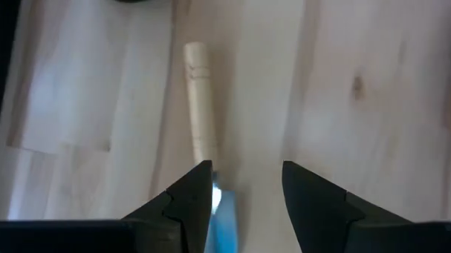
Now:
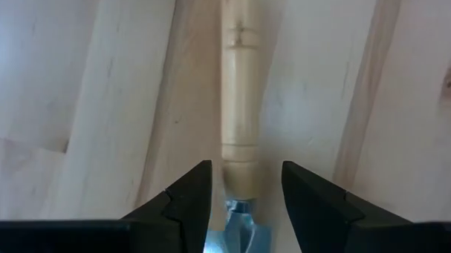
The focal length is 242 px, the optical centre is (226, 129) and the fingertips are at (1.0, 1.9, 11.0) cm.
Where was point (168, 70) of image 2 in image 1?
[166, 93]
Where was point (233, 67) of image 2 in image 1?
[194, 90]
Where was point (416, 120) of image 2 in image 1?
[336, 114]
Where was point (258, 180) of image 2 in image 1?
[220, 159]
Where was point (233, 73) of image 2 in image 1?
[194, 94]
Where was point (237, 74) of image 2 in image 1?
[197, 94]
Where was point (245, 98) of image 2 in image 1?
[203, 109]
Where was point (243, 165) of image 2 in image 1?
[206, 150]
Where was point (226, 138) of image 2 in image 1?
[195, 135]
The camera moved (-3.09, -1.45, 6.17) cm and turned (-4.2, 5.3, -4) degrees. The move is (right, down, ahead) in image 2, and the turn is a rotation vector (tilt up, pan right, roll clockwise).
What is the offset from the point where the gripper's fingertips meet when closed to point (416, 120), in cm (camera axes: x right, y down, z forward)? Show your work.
In image 1: (336, 114)
Lens distortion: small
Without the rotation = (336, 114) rotated by (4.2, -5.3, 4) degrees = (312, 104)
Parallax in x = 312 - 416 = -104 px
Pixels from centre = 312 - 226 = 86 px
Depth = (focal length × move right - pixels from centre × move ahead) / parallax = (242 × (-3.09) - 86 × 6.17) / (-104) = (-747.78 - 530.62) / (-104) = -1278.4 / (-104) = 12.3 cm
Right of the camera ≈ 9.8 cm
Down from the camera ≈ -0.4 cm
Offset = (right, down, depth) - fingertips = (9.8, -0.4, 12.3) - (1.0, 1.9, 11.0) = (8.8, -2.3, 1.3) cm
Would the fingertips close on that exact spot? no
